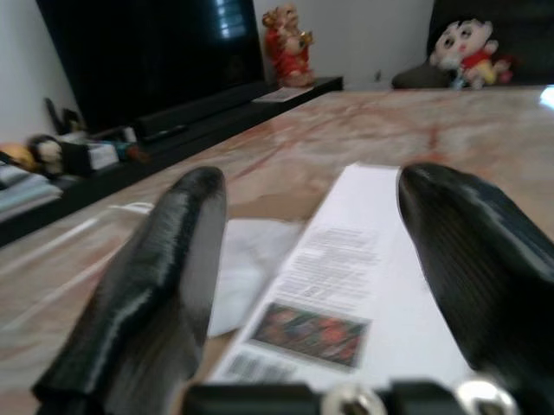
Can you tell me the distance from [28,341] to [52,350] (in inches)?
1.03

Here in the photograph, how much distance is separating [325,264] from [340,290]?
0.024 m

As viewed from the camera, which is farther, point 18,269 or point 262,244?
point 18,269

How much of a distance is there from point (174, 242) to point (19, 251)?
16.30 inches

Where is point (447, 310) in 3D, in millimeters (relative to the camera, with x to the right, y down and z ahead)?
(38, 24, 77)

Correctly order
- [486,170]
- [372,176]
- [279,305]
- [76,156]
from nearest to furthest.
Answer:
[279,305] < [372,176] < [486,170] < [76,156]

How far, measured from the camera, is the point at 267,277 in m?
0.240

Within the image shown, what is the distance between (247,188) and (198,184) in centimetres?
35.8

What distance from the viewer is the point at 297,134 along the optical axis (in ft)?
2.012

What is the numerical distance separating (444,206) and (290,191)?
335 mm

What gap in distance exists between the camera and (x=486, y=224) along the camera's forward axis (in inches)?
2.50

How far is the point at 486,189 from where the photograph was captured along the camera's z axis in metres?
0.071

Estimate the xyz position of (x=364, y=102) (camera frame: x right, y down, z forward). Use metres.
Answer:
(0.194, -0.214, 0.743)

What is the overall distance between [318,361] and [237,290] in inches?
3.82

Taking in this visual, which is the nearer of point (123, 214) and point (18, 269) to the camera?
point (18, 269)

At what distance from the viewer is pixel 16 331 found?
10.52 inches

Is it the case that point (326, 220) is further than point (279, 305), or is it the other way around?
point (326, 220)

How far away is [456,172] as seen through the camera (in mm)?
80

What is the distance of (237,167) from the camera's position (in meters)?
0.512

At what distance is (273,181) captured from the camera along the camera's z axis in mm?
441

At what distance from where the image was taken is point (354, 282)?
191 mm

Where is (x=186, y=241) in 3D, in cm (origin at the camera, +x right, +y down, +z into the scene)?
(-1.6, 0.7, 6.3)

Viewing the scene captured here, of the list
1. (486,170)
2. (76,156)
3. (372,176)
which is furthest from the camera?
(76,156)
